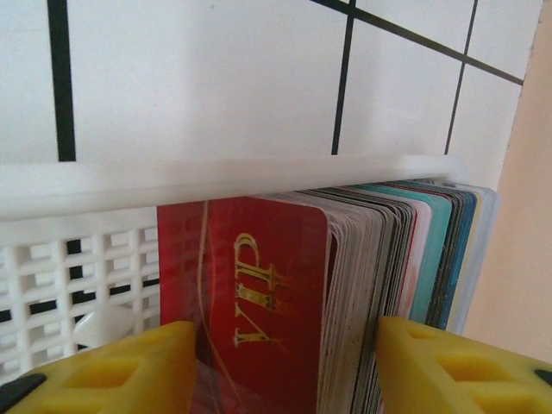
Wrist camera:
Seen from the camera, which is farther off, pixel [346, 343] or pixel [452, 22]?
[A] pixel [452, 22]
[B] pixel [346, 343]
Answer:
A
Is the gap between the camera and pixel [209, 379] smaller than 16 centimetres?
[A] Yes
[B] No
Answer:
A
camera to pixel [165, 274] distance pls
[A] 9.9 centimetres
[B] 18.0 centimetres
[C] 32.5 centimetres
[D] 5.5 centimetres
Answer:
A
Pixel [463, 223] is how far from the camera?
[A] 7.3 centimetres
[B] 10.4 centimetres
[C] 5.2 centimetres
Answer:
B
